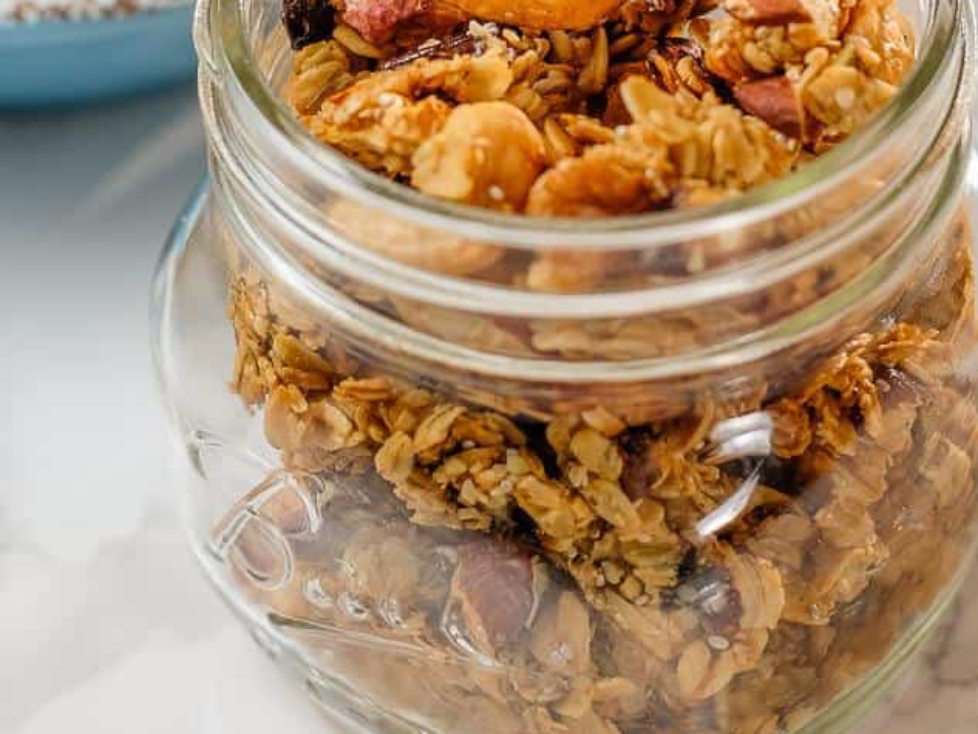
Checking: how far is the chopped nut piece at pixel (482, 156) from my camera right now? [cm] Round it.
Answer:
34 centimeters
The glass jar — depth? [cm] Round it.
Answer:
33 centimeters
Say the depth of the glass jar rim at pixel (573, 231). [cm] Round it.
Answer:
32 centimeters
